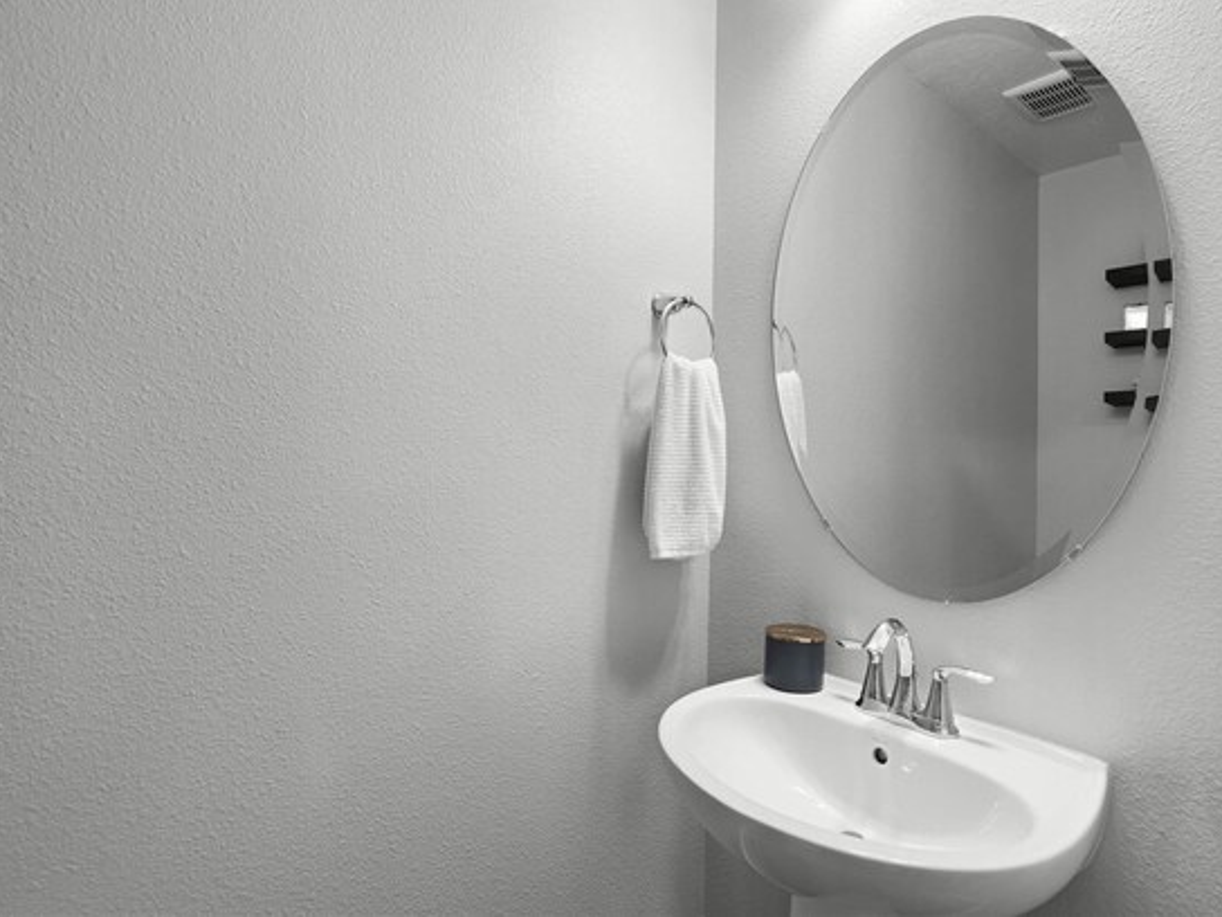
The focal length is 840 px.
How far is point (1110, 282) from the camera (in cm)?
108.7
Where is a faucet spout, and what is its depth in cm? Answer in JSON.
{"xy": [877, 673], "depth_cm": 120.9}
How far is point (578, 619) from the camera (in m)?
1.322
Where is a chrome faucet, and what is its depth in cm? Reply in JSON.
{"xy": [906, 682], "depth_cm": 117.8}
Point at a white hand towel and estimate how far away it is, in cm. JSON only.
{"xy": [686, 461], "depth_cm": 137.0}
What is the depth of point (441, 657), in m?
1.165
